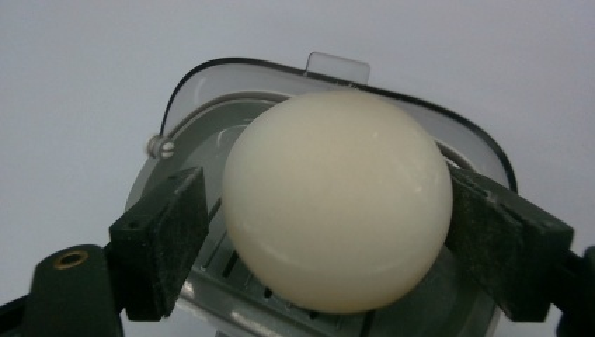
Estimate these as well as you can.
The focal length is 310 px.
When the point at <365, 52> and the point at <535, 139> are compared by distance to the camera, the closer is the point at <535, 139>.
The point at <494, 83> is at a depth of 14.8 centimeters.
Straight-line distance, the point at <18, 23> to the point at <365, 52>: 27.8 centimeters.
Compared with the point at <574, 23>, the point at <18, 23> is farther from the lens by 9.7 centimeters.
